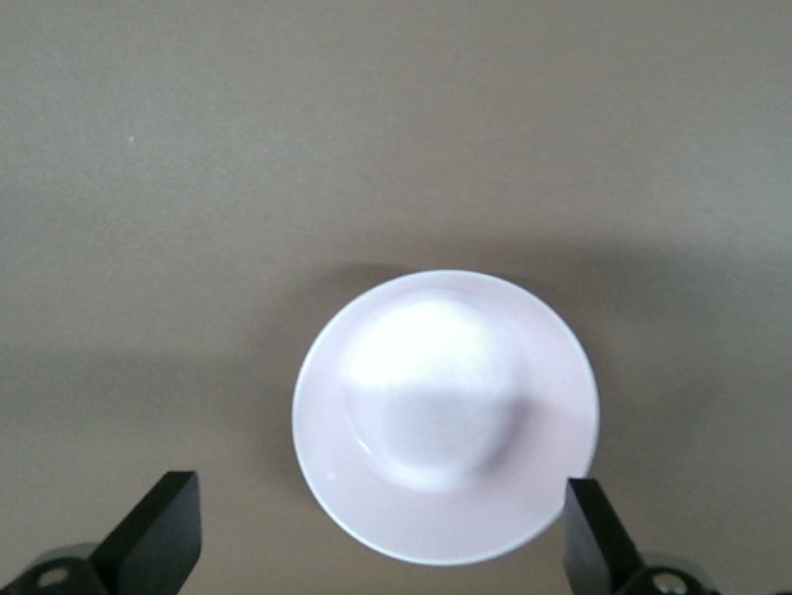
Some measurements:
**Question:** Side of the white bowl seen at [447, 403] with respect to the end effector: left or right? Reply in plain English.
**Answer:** The side of the gripper that the white bowl seen at [447, 403] is on is the right.

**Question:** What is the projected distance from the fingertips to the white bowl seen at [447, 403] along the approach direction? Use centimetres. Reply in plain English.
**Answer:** The fingertips would come level with the white bowl seen at [447, 403] after a forward move of 12.1 cm.

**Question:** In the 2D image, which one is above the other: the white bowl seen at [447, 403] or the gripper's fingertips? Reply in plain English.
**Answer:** In the 2D image, the white bowl seen at [447, 403] is above the gripper's fingertips.

